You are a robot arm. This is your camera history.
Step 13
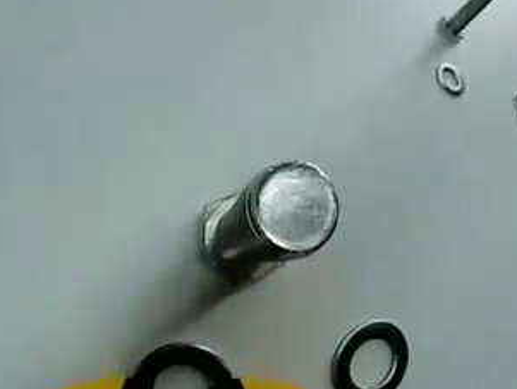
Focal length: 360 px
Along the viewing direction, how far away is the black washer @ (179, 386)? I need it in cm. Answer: around 11.7 centimetres
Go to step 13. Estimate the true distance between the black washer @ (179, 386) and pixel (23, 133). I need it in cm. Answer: around 11.8 centimetres
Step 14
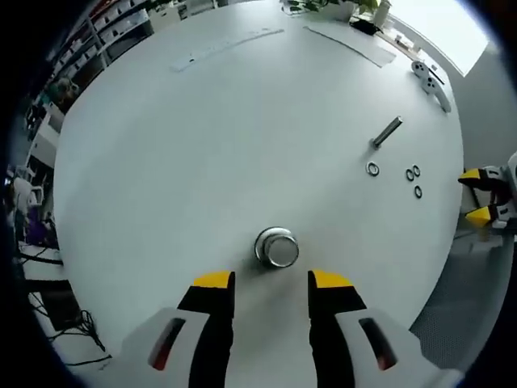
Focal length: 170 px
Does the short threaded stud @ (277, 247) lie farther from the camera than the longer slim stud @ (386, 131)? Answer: no
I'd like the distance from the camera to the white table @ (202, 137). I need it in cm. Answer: around 18.6 centimetres
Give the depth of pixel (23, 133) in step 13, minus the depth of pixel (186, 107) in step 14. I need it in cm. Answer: -7.5 centimetres
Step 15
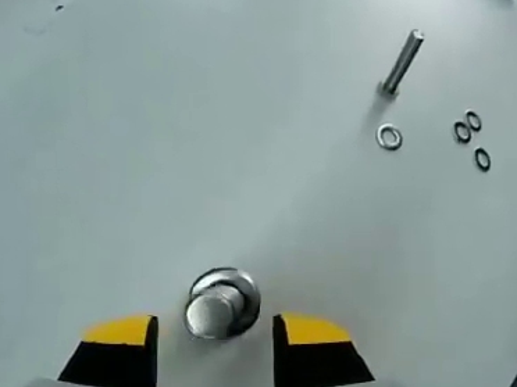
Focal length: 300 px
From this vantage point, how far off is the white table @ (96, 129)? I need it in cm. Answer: around 18.9 centimetres
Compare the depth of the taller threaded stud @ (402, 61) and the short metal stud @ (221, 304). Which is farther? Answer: the taller threaded stud
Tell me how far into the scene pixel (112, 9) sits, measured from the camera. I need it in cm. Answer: around 23.3 centimetres
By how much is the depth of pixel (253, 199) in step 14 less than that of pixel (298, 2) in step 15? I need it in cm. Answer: 6.2 centimetres
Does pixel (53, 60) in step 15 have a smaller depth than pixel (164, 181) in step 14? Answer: no
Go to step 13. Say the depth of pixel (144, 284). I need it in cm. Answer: around 12.3 centimetres
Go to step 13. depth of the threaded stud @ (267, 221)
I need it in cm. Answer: around 6.7 centimetres
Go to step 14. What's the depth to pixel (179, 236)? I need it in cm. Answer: around 15.5 centimetres
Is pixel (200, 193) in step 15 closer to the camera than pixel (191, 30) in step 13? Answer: no
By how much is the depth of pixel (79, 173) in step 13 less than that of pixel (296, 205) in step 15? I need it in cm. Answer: 4.8 centimetres
